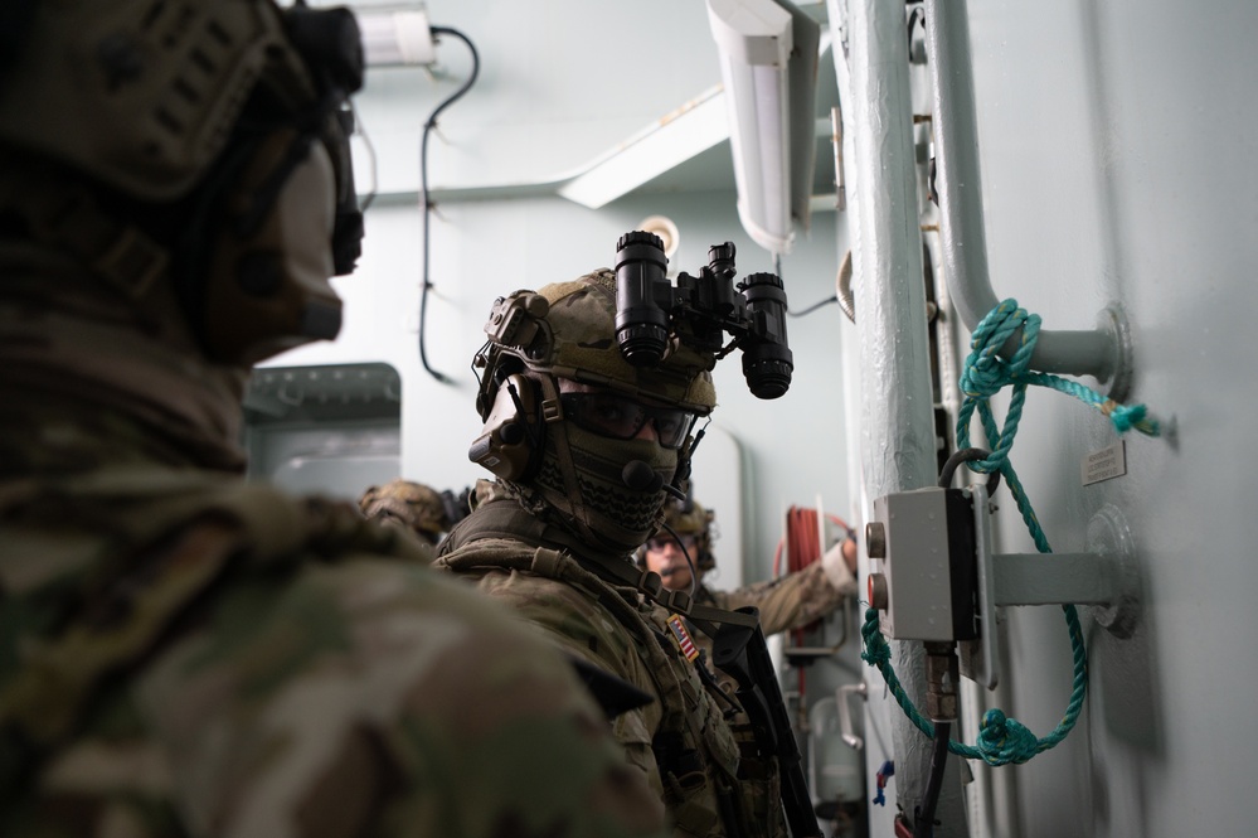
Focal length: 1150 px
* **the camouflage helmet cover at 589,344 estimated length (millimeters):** 269
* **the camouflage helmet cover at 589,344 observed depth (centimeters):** 130.0
